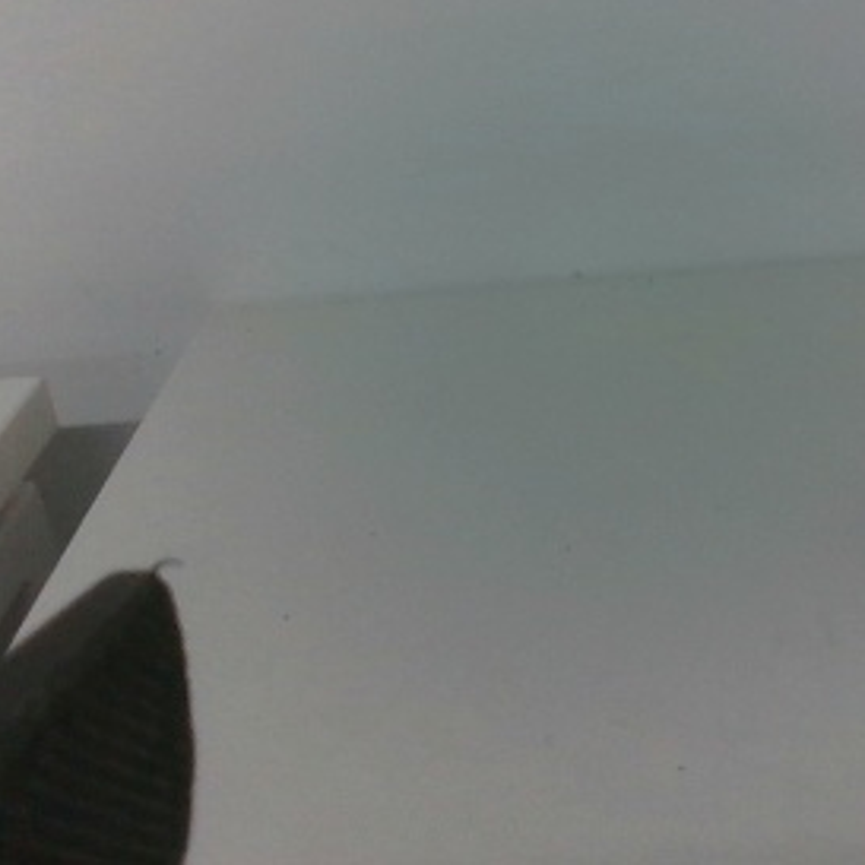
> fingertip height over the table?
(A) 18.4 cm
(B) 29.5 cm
A
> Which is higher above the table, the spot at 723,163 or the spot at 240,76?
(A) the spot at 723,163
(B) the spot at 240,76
B
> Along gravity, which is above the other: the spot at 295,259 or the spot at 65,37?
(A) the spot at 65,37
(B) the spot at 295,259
A
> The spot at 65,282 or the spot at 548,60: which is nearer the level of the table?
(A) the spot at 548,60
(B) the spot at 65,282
B
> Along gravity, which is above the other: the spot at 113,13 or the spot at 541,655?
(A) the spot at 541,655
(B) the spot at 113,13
B
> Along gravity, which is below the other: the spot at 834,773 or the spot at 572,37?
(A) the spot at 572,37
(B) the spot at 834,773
B
